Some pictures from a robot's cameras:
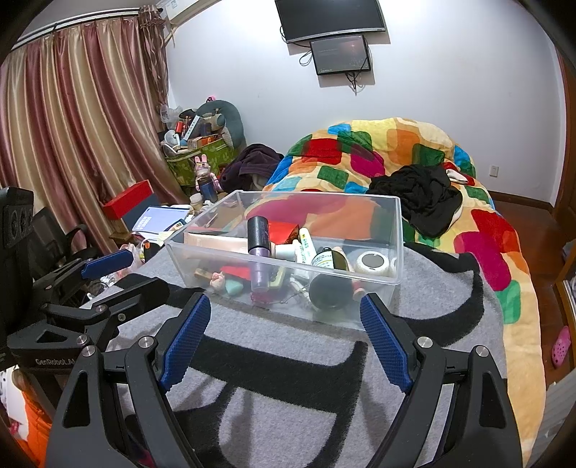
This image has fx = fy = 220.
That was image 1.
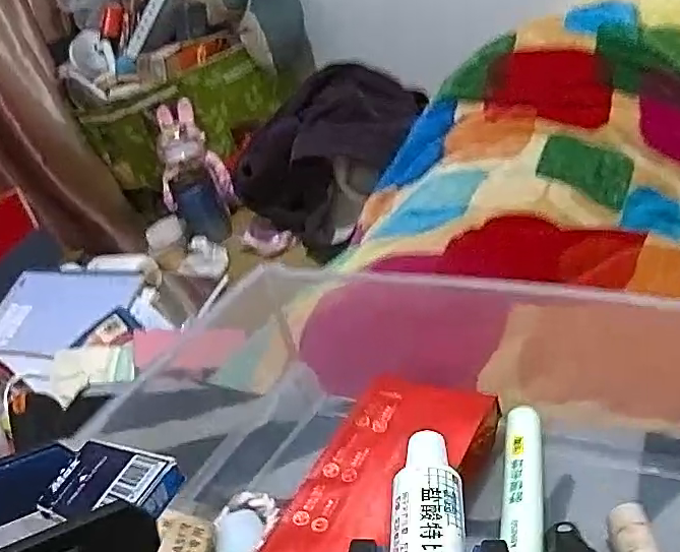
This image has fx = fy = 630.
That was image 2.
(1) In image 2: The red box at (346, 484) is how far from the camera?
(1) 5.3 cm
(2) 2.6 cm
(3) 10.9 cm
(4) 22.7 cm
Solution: (4)
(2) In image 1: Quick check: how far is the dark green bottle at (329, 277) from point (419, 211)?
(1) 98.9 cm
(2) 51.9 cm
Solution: (2)
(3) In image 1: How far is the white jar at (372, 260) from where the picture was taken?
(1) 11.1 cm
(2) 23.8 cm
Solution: (2)
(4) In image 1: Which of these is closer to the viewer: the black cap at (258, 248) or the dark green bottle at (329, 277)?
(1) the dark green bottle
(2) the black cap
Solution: (1)
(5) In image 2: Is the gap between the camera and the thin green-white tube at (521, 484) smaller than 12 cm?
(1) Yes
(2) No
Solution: (2)
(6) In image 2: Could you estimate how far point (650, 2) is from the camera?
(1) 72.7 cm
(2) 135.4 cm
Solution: (1)
